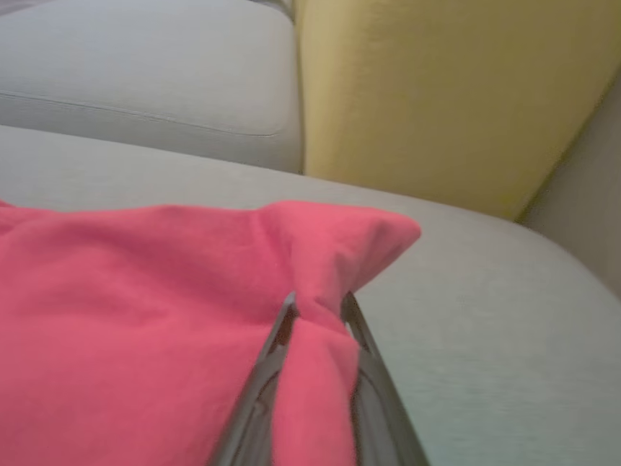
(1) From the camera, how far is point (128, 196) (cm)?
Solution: 23.7 centimeters
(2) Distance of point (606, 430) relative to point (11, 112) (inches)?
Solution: 24.8 inches
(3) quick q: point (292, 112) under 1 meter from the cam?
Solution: yes
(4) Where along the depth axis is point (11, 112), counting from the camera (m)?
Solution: 0.434 meters
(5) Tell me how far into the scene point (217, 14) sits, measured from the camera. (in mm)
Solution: 927 millimeters
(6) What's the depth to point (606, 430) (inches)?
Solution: 6.8 inches
